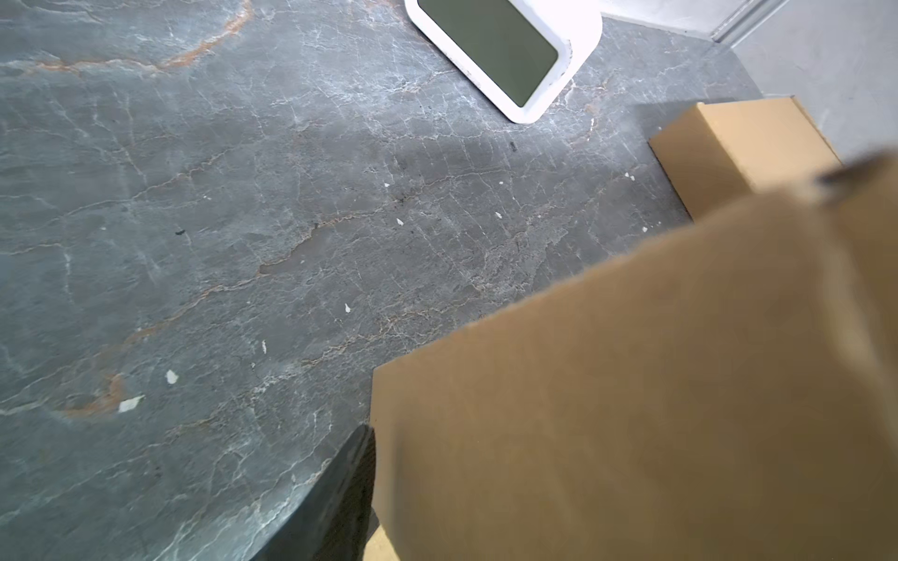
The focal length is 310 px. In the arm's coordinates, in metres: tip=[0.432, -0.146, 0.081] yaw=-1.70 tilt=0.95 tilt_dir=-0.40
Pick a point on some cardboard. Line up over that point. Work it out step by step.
Cardboard: at (737, 148)
Going straight down, the gripper lands at: (397, 438)
Offset right in the picture: about 0.292 m
Offset up in the picture: about 0.215 m
Picture right, in the arm's axes = (cos(yaw), sin(yaw)) = (cos(-1.70), sin(-1.70)) = (-0.129, -0.992)
Picture up, in the arm's axes = (-sin(yaw), cos(yaw)) = (0.992, -0.129)
Move = offset right * picture right + offset up * picture up = 0.292 * (-0.129, -0.992) + 0.215 * (0.992, -0.129) = (0.176, -0.317) m
Target = tip + move = (0.432, -0.146) + (0.176, -0.317) = (0.608, -0.463) m
Length of the move = sqrt(0.176^2 + (-0.317)^2) = 0.363 m
Lined up before moving (within 0.02 m)? 0.363 >= 0.02, so no
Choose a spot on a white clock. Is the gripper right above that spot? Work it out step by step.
White clock: at (519, 45)
Going straight down, the gripper lands at: (397, 438)
Offset right in the picture: about 0.058 m
Offset up in the picture: about 0.222 m
Picture right, in the arm's axes = (cos(yaw), sin(yaw)) = (cos(-1.70), sin(-1.70)) = (-0.129, -0.992)
Picture up, in the arm's axes = (-sin(yaw), cos(yaw)) = (0.992, -0.129)
Move = offset right * picture right + offset up * picture up = 0.058 * (-0.129, -0.992) + 0.222 * (0.992, -0.129) = (0.213, -0.086) m
Target = tip + move = (0.432, -0.146) + (0.213, -0.086) = (0.645, -0.232) m
Length of the move = sqrt(0.213^2 + (-0.086)^2) = 0.230 m
Lined up (within 0.02 m)? 0.230 >= 0.02, so no
